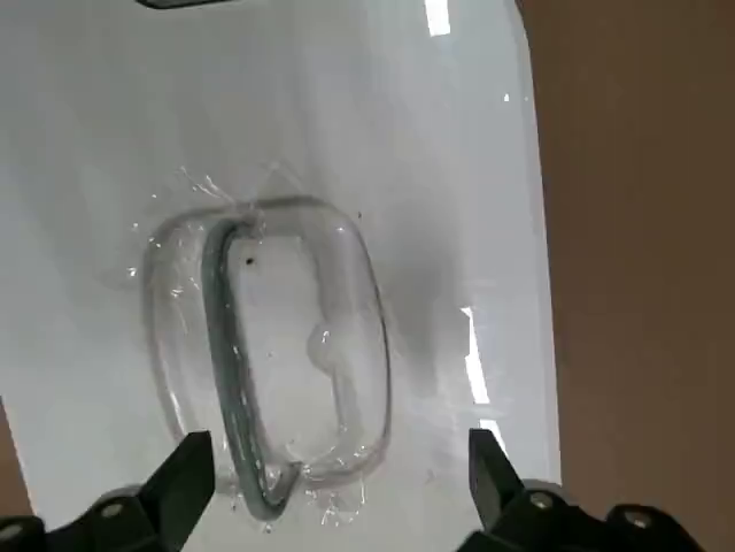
How far away does the point at [620, 459] sit from the point where this was shot? Answer: roughly 19.5 cm
How far does the point at [281, 516] lie from the point of view of this shot? Answer: roughly 19.4 cm
please estimate depth for the point at [365, 412] Answer: roughly 18.7 cm
Give the 3D distance separating the point at [86, 358] and the point at [348, 127]. Answer: roughly 14.2 cm
